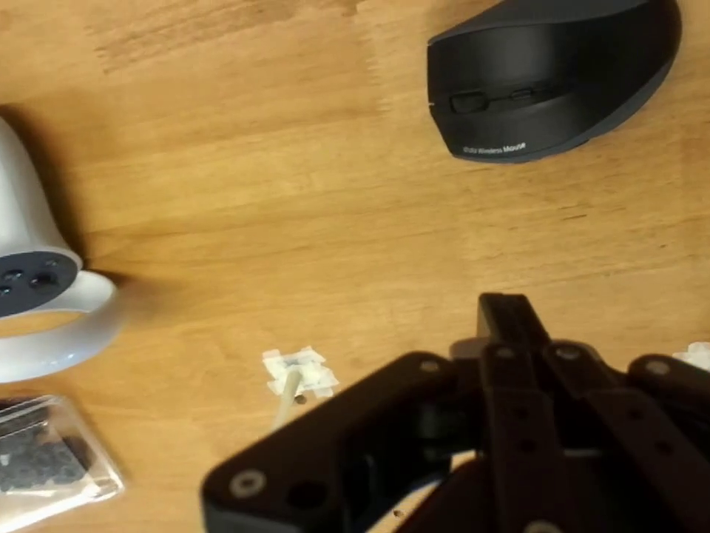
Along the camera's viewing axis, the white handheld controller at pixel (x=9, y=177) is two hundred ninety-nine millimetres out.
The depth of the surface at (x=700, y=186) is two hundred forty-nine millimetres.
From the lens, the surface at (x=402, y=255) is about three hundred three millimetres away.
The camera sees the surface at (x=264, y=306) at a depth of three hundred forty-three millimetres.
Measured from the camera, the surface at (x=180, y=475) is four hundred fifty-five millimetres away.
